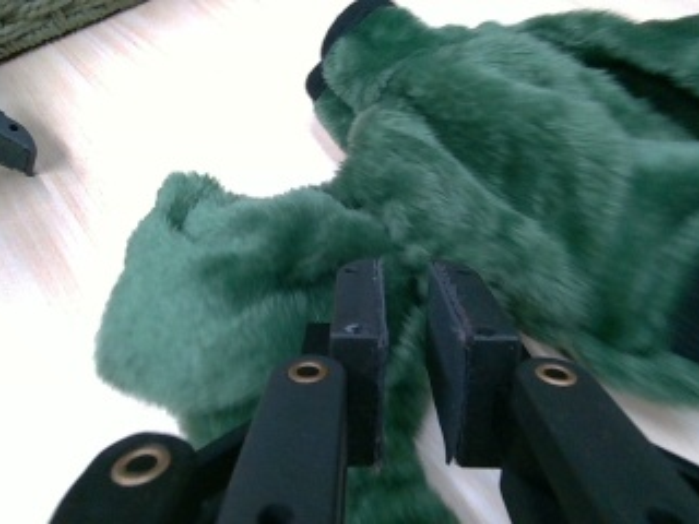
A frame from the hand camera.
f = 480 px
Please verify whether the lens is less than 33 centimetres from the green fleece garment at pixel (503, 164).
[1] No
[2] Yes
[2] Yes
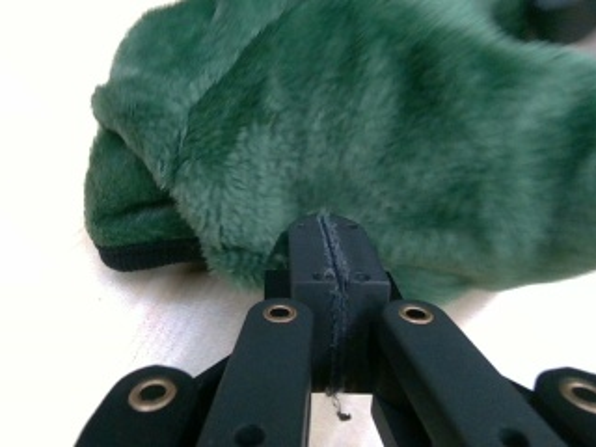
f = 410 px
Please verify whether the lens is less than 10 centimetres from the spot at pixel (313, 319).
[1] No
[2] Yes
[2] Yes
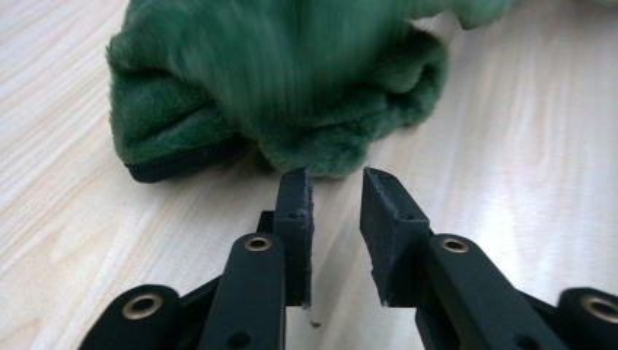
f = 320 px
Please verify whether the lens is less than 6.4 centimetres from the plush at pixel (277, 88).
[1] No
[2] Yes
[1] No
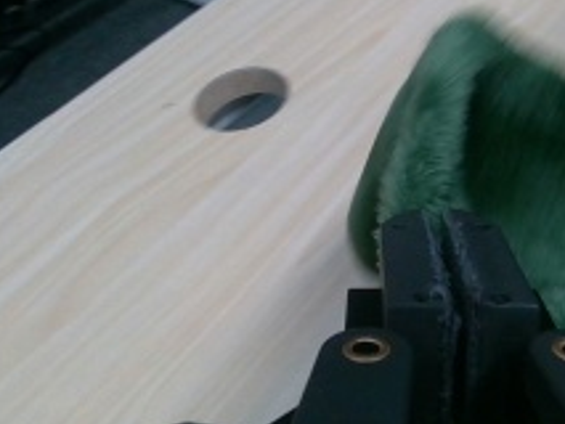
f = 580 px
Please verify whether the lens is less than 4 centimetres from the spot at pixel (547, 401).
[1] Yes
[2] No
[2] No
